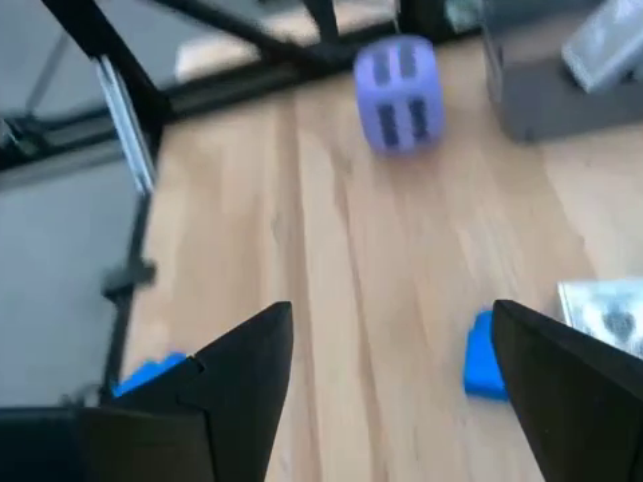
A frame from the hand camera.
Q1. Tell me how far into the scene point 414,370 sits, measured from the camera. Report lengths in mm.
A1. 329

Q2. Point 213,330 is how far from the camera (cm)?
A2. 40.2

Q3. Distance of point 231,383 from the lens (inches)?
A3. 2.6

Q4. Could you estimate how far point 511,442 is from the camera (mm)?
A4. 283

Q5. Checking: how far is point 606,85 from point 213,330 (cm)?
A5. 43.7

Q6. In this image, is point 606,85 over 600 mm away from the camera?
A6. nope

